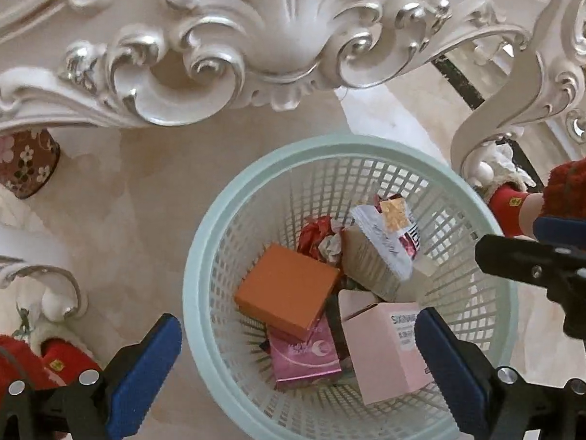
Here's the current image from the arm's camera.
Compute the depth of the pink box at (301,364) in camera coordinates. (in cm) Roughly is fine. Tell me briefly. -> 23 centimetres, roughly.
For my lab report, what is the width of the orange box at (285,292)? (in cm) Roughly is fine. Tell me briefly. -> Just about 7 centimetres.
